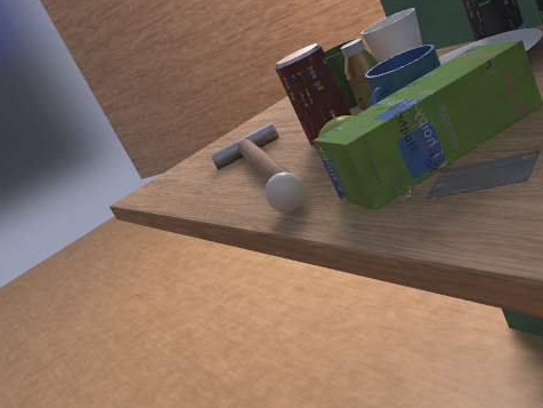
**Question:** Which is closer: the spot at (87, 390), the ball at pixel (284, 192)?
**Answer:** The nearer one is the ball at pixel (284, 192).

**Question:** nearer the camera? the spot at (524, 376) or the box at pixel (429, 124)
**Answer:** I'd say the box at pixel (429, 124).

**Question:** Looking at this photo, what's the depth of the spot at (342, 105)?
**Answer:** 0.822 meters.

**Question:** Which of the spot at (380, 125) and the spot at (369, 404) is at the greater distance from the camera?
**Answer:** The spot at (369, 404) is the farther one.

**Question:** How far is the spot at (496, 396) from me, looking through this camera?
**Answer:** Looks like 1.509 meters.

